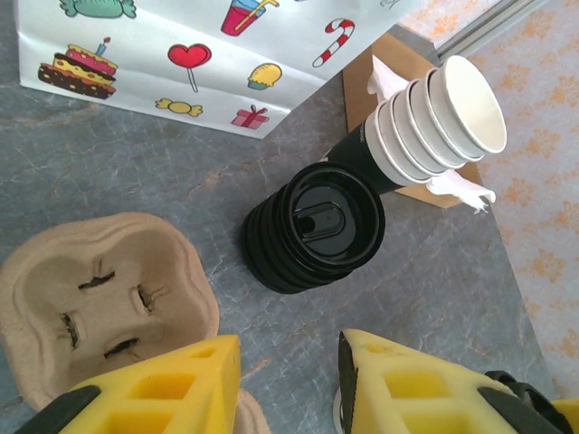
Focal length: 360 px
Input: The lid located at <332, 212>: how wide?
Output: 89 mm
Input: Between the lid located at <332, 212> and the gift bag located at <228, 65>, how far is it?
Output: 141 mm
